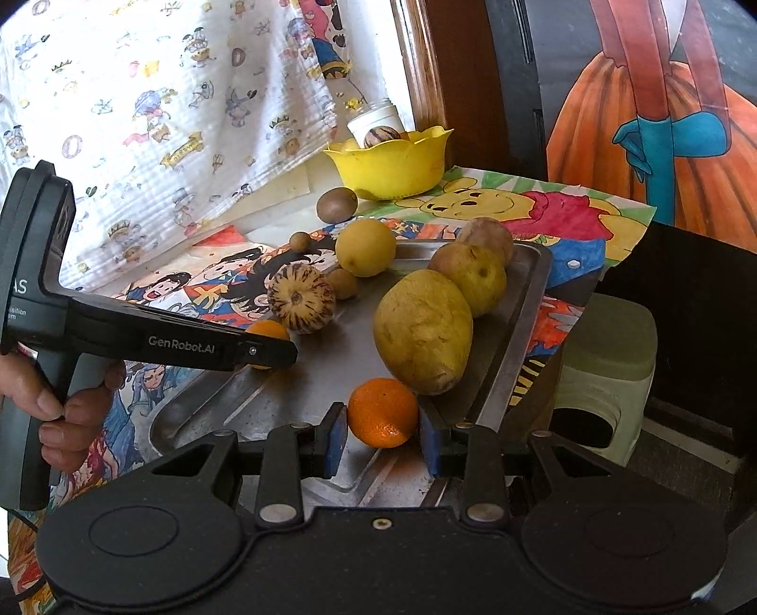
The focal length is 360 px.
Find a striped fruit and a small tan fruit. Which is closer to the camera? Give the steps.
Striped fruit: pixel (301, 295), depth ≈ 24.3 cm
Small tan fruit: pixel (343, 280), depth ≈ 29.6 cm
Comparison: 24.3 < 29.6
Answer: striped fruit
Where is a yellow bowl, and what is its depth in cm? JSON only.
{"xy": [400, 167], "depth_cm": 47.5}
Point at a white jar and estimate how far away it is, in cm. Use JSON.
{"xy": [382, 114], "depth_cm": 46.2}
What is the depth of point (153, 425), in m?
0.19
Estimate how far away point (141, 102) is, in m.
0.33
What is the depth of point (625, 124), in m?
0.48
